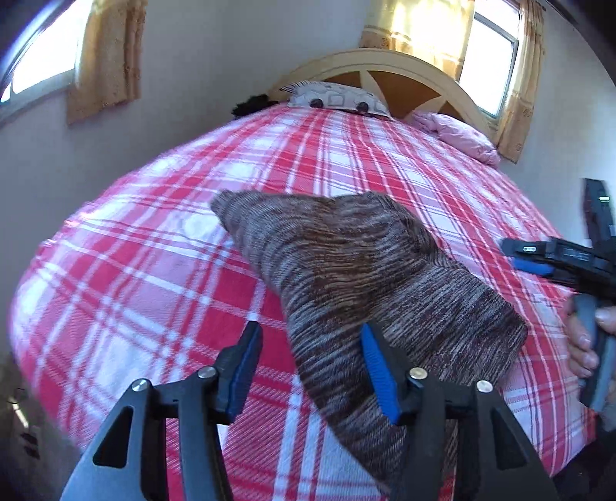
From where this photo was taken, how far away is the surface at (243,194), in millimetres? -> Approx. 182 millimetres.
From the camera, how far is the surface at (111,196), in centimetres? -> Approx. 25.5 centimetres.
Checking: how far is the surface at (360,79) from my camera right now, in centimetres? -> Approx. 128.0 centimetres.
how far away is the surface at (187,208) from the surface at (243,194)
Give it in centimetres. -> Approx. 11.0 centimetres.
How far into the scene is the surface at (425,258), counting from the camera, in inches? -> Approx. 7.8 inches.
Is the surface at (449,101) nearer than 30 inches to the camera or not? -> No.
